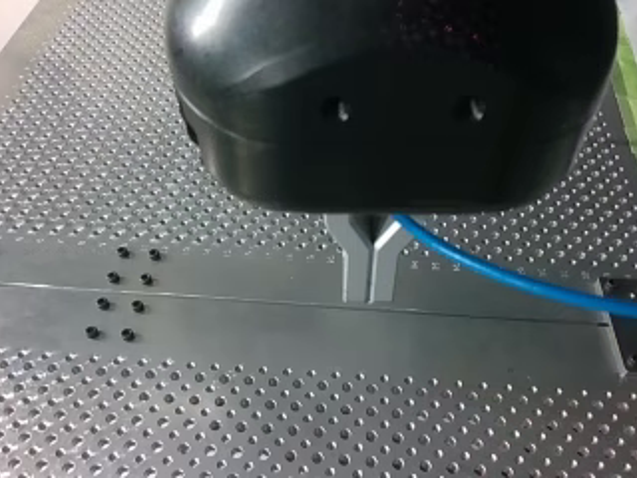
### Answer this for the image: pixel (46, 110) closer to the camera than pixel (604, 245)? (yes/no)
no

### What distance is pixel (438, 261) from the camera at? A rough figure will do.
58 cm

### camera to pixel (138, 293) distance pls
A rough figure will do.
55 cm

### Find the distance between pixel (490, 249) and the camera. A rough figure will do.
59 cm

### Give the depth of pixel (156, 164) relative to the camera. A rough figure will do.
67 cm

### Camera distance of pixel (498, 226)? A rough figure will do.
61 cm

